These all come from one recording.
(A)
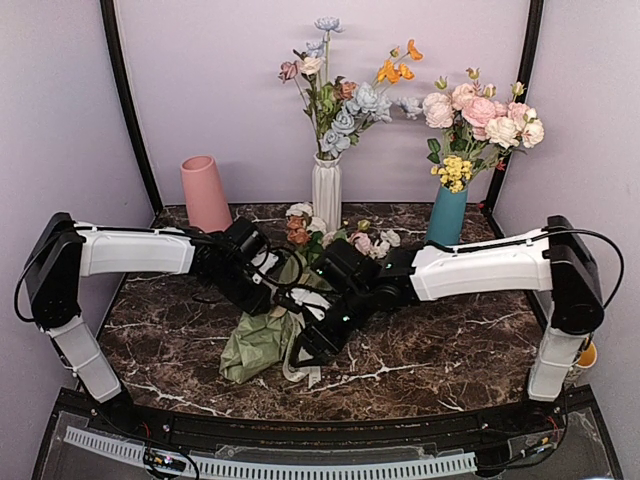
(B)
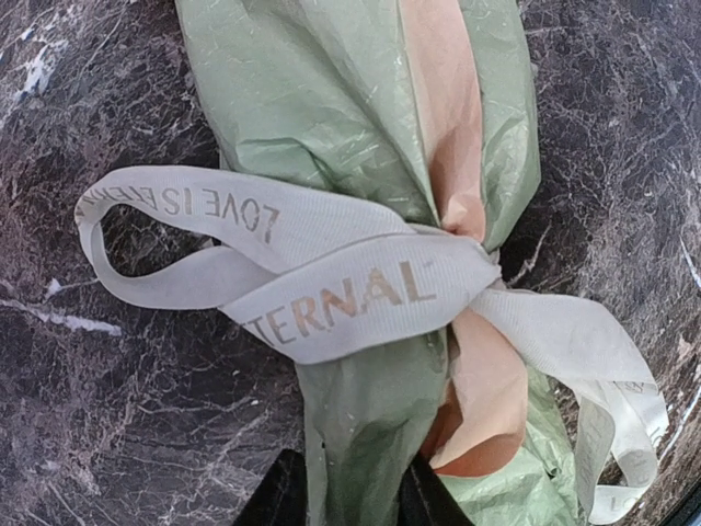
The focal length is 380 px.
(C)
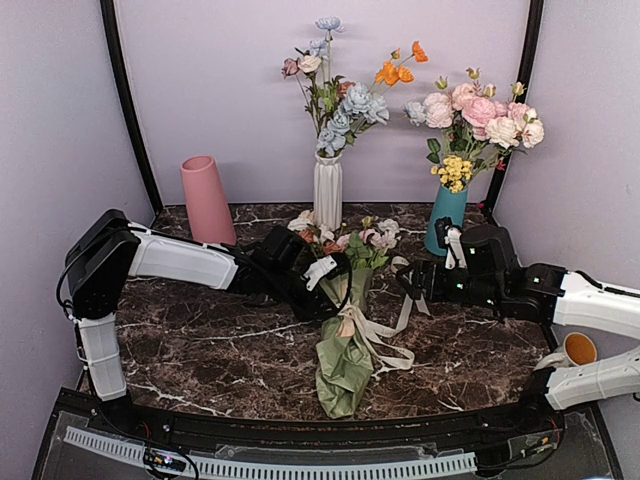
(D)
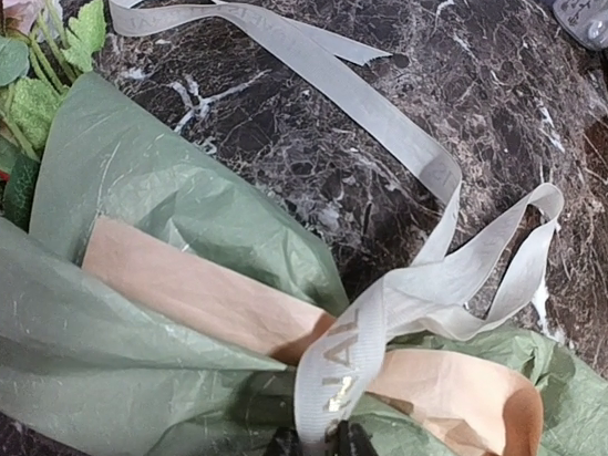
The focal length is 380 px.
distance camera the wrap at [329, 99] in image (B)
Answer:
Roughly 83 mm.
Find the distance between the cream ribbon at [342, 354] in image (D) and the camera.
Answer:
Estimated at 88 mm.
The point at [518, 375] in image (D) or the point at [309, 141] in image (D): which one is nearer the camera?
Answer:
The point at [518, 375] in image (D) is in front.
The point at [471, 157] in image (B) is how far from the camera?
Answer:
The depth is 82 mm.
